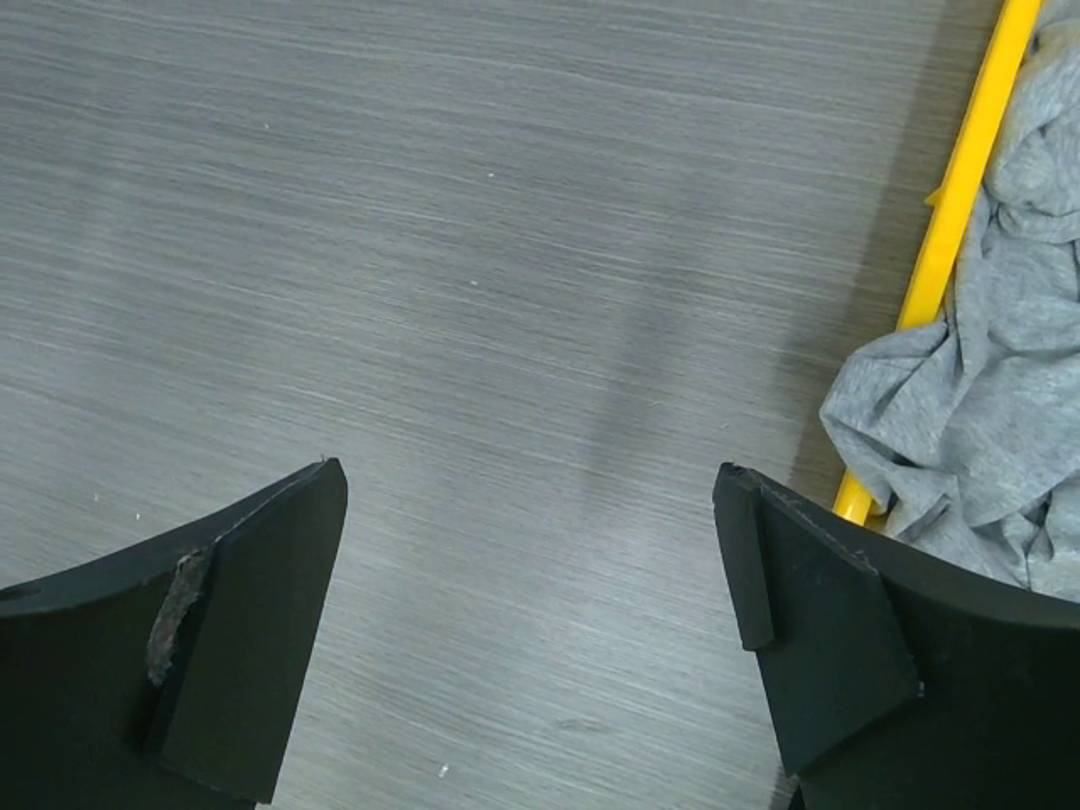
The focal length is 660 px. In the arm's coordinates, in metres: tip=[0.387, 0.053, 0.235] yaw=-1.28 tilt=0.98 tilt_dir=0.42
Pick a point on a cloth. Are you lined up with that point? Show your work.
Cloth: pixel (950, 414)
Where the gripper would land if lowered vertically: (615, 472)
Gap right in the picture ≈ 0.150 m
Gap up in the picture ≈ 0.026 m
Picture right, in the arm's axes = (cos(yaw), sin(yaw)) = (cos(-1.28), sin(-1.28)) = (0.287, -0.958)
Picture up, in the arm's axes = (-sin(yaw), cos(yaw)) = (0.958, 0.287)
Move = gap right · picture right + gap up · picture up = 0.150 · (0.287, -0.958) + 0.026 · (0.958, 0.287) = (0.068, -0.136) m
New position = tip + move = (0.387, 0.053) + (0.068, -0.136) = (0.455, -0.083) m
Distance to move = √(0.068² + (-0.136)²) = 0.152 m
Lined up (within 0.02 m)? 0.152 ≥ 0.02, so no
